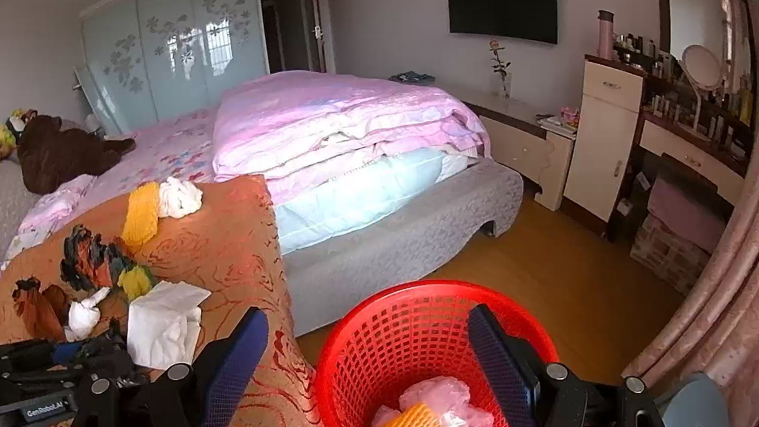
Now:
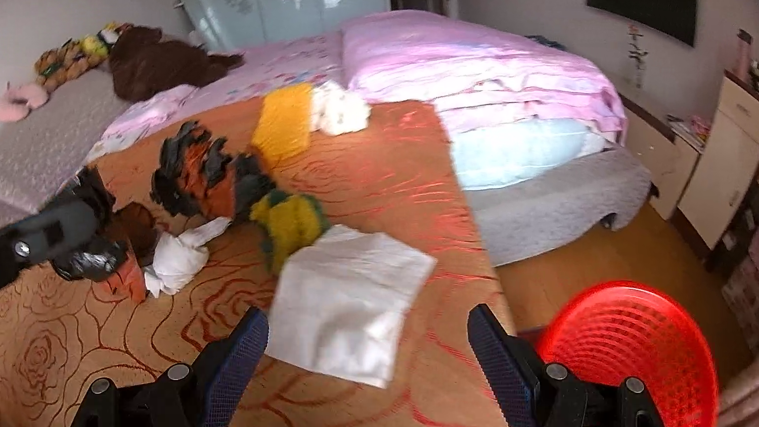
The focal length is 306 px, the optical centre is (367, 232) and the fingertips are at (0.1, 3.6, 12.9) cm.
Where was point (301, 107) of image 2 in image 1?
[151, 201]
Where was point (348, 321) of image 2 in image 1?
[159, 333]
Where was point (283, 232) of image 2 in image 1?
[130, 290]
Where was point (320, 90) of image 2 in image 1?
[165, 184]
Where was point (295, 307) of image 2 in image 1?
[137, 332]
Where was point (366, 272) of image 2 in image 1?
[164, 304]
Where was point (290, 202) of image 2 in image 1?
[133, 271]
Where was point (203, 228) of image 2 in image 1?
[94, 295]
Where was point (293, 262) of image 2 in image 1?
[133, 305]
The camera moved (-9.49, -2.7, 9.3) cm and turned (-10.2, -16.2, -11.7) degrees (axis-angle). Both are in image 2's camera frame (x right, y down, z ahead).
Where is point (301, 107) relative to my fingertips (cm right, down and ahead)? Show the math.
In image 1: (151, 201)
Lens distortion: too large to triangulate
Estimated depth ≈ 26.1 cm
Right of the camera ≈ -6.1 cm
Down from the camera ≈ -11.5 cm
From the fingertips = (right, down, depth) - fingertips = (-6.1, -11.5, 26.1) - (0.1, 3.6, 12.9) = (-6.2, -15.1, 13.2) cm
Between the fingers? no
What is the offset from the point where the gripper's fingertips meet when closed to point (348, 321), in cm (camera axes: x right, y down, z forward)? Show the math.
In image 1: (159, 333)
Lens distortion: too large to triangulate
Estimated depth ≈ 12.6 cm
Right of the camera = (x - centre x) * depth / focal length = (348 - 367) * 12.6 / 306 = -0.8 cm
Down from the camera = (y - centre y) * depth / focal length = (321 - 232) * 12.6 / 306 = 3.7 cm
From the fingertips = (right, down, depth) - fingertips = (-0.8, 3.7, 12.6) - (0.1, 3.6, 12.9) = (-0.9, 0.1, -0.3) cm
Between the fingers? yes
